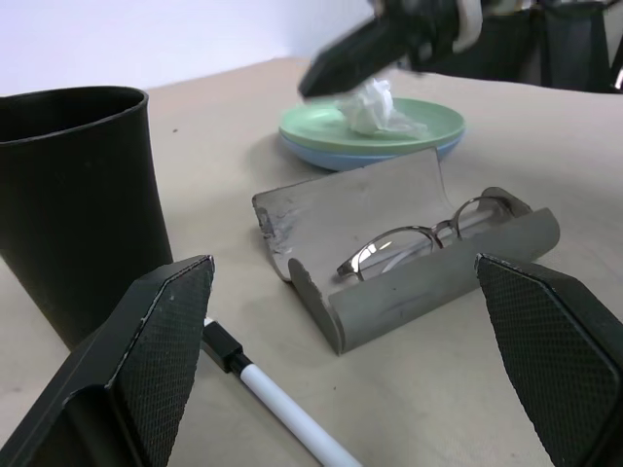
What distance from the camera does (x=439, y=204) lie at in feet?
0.941

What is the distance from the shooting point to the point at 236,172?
375mm

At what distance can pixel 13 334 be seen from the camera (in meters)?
0.205

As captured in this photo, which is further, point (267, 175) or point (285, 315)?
point (267, 175)

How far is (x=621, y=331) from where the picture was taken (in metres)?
0.062

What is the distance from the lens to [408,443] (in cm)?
15.0

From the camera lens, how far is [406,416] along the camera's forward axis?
0.159 m

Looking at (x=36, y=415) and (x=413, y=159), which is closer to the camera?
(x=36, y=415)

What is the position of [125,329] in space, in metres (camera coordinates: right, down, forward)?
(-0.031, 0.015, 0.063)

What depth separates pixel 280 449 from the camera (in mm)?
150

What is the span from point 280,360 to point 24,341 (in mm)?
139

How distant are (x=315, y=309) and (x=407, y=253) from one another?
0.241 feet

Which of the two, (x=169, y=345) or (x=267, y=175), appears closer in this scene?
(x=169, y=345)

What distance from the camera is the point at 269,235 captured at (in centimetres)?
25.9

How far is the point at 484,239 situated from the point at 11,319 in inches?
10.82

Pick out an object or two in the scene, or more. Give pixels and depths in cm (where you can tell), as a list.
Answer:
- mint green plate (311, 125): 43.2 cm
- light blue plate (350, 157)
- crumpled white tissue (375, 106): 36.6 cm

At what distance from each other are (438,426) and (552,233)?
0.155 m

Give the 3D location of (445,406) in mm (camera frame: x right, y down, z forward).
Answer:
(57, 73, 163)
